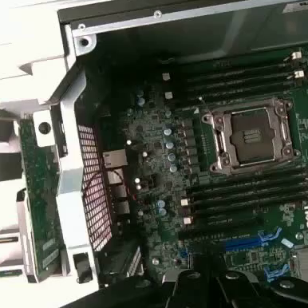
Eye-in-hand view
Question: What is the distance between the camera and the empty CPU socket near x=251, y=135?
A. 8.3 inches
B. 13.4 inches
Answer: B. 13.4 inches

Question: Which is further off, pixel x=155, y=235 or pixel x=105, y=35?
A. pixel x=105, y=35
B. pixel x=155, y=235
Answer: B. pixel x=155, y=235

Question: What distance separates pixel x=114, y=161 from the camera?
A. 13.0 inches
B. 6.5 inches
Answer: A. 13.0 inches

